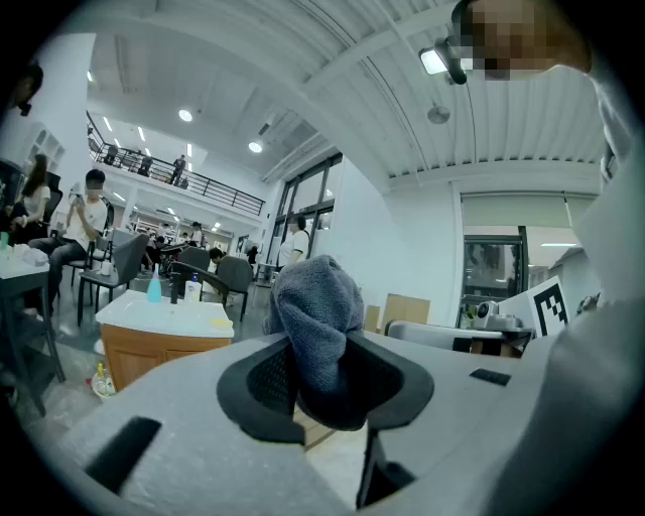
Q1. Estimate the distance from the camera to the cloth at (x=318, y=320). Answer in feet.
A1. 0.3 ft

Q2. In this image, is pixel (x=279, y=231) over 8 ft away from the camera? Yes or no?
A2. Yes

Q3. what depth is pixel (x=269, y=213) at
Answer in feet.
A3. 18.9 ft

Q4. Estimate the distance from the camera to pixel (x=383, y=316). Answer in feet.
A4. 6.9 ft

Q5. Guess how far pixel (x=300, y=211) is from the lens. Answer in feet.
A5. 15.6 ft

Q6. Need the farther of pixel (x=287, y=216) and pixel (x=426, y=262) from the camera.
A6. Pixel (x=287, y=216)

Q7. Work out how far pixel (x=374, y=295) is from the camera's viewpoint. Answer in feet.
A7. 7.6 ft

